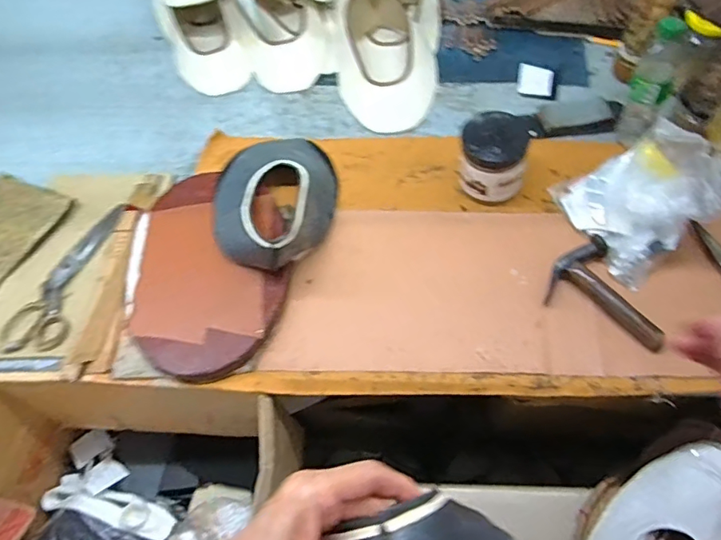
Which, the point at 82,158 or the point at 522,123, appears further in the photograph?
the point at 82,158

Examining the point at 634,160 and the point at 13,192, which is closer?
the point at 634,160

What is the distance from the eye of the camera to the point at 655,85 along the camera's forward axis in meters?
0.609

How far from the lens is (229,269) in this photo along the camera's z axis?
668mm

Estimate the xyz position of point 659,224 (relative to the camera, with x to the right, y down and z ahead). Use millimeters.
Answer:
(373, -56, 577)

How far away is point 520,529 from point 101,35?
1.144m

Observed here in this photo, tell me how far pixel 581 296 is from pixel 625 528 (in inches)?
11.90

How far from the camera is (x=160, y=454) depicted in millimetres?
784

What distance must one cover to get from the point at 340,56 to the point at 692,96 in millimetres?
563

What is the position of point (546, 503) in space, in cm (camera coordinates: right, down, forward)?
(27.5, 34.3, 70.8)

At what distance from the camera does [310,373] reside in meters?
0.603

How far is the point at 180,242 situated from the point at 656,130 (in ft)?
2.094

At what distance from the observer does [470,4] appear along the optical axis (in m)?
0.928

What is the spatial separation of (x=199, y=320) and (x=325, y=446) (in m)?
0.702

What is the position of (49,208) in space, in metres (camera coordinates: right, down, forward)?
(-0.446, -0.091, 0.790)

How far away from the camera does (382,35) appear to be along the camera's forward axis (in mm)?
863

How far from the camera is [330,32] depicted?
922 millimetres

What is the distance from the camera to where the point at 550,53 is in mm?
838

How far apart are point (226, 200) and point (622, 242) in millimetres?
522

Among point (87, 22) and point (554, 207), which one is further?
point (87, 22)

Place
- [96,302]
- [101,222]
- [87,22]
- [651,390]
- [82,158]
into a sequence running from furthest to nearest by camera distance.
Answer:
[87,22] → [82,158] → [101,222] → [96,302] → [651,390]

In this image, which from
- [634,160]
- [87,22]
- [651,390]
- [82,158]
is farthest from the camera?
[87,22]

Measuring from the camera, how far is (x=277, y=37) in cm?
89.1
